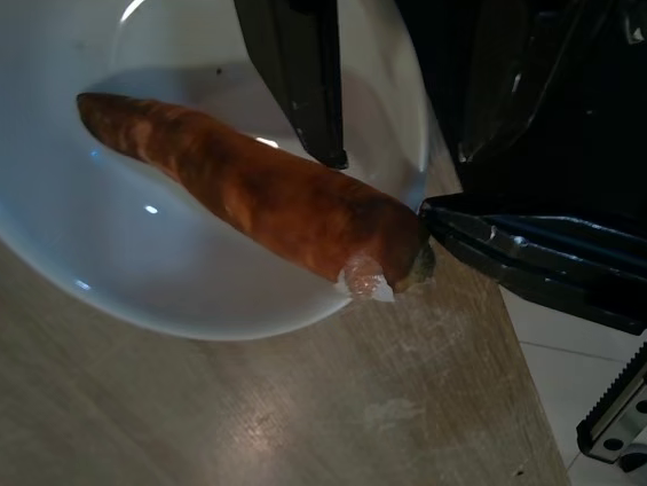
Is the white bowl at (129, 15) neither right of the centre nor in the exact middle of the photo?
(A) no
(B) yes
(B)
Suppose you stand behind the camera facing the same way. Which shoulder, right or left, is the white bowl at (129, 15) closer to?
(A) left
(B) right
(A)
